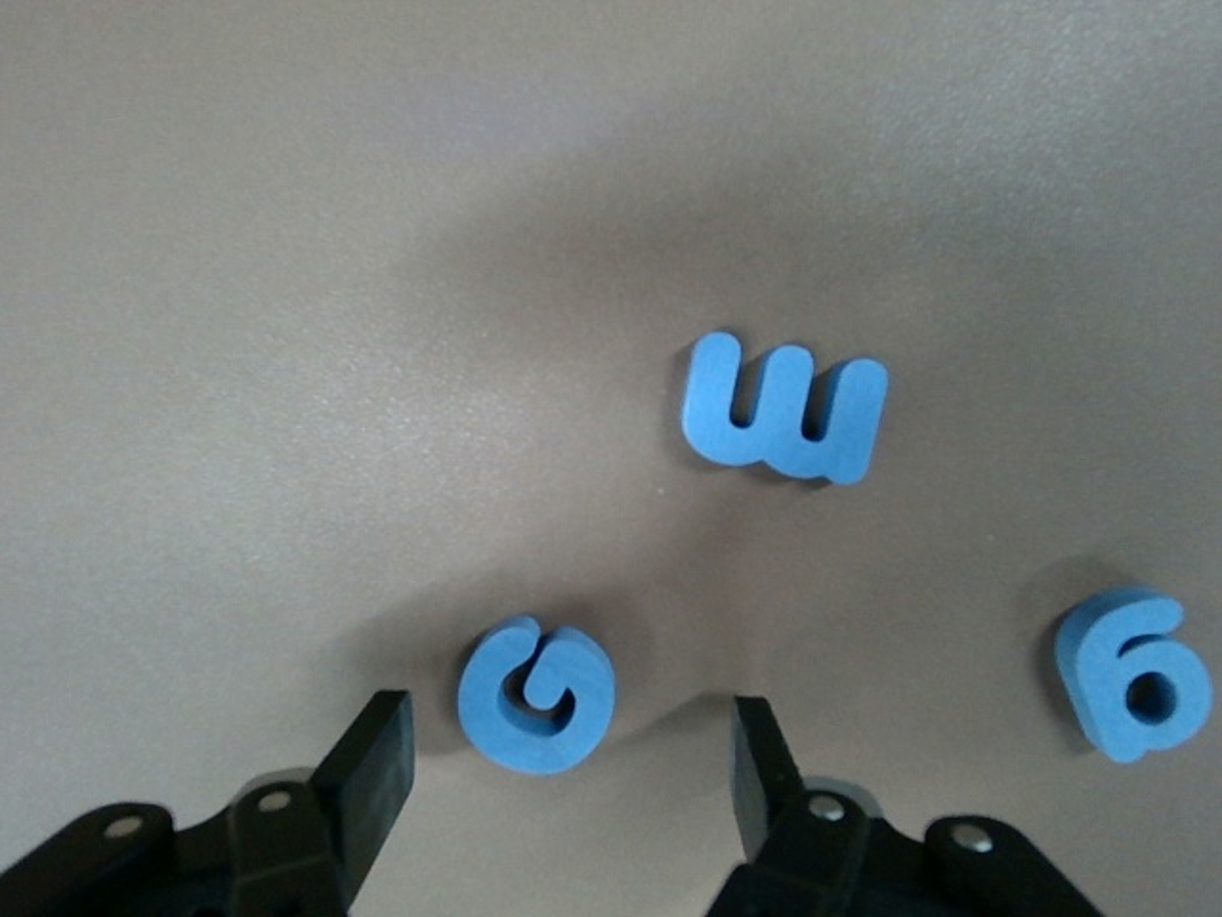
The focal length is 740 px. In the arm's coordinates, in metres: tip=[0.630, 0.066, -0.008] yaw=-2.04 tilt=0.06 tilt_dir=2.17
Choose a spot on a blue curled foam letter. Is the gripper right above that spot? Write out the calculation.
Blue curled foam letter: at (569, 679)
Spot straight below the gripper: (570, 746)
Offset right in the picture: about 0.002 m
Offset up in the picture: about 0.021 m
Picture right, in the arm's axes = (cos(yaw), sin(yaw)) = (cos(-2.04), sin(-2.04)) = (-0.452, -0.892)
Picture up, in the arm's axes = (-sin(yaw), cos(yaw)) = (0.892, -0.452)
Move = offset right * picture right + offset up * picture up = 0.002 * (-0.452, -0.892) + 0.021 * (0.892, -0.452) = (0.018, -0.011) m
New position = tip + move = (0.630, 0.066) + (0.018, -0.011) = (0.648, 0.055) m
Distance to move = sqrt(0.018^2 + (-0.011)^2) = 0.021 m
Lined up (within 0.02 m)? 0.021 >= 0.02, so no
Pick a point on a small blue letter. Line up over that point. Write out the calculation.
Small blue letter: at (1138, 688)
Spot straight below the gripper: (570, 746)
Offset right in the picture: about 0.120 m
Offset up in the picture: about 0.016 m
Picture right, in the arm's axes = (cos(yaw), sin(yaw)) = (cos(-2.04), sin(-2.04)) = (-0.452, -0.892)
Picture up, in the arm's axes = (-sin(yaw), cos(yaw)) = (0.892, -0.452)
Move = offset right * picture right + offset up * picture up = 0.120 * (-0.452, -0.892) + 0.016 * (0.892, -0.452) = (-0.040, -0.114) m
New position = tip + move = (0.630, 0.066) + (-0.040, -0.114) = (0.590, -0.048) m
Distance to move = sqrt((-0.040)^2 + (-0.114)^2) = 0.121 m
Lined up before moving (within 0.02 m)? 0.121 >= 0.02, so no
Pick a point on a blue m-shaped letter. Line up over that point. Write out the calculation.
Blue m-shaped letter: at (774, 440)
Spot straight below the gripper: (570, 746)
Offset right in the picture: about 0.042 m
Offset up in the picture: about 0.070 m
Picture right, in the arm's axes = (cos(yaw), sin(yaw)) = (cos(-2.04), sin(-2.04)) = (-0.452, -0.892)
Picture up, in the arm's axes = (-sin(yaw), cos(yaw)) = (0.892, -0.452)
Move = offset right * picture right + offset up * picture up = 0.042 * (-0.452, -0.892) + 0.070 * (0.892, -0.452) = (0.043, -0.069) m
New position = tip + move = (0.630, 0.066) + (0.043, -0.069) = (0.673, -0.003) m
Distance to move = sqrt(0.043^2 + (-0.069)^2) = 0.081 m
Lined up before moving (within 0.02 m)? 0.081 >= 0.02, so no
